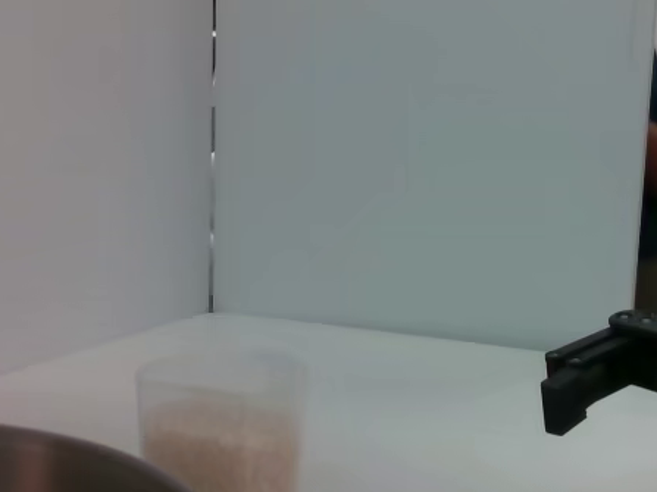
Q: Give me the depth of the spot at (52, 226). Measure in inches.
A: 26.8 inches
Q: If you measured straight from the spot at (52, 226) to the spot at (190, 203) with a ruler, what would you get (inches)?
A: 7.0 inches
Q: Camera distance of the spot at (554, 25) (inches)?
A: 28.9 inches
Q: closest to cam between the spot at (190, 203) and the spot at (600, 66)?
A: the spot at (600, 66)
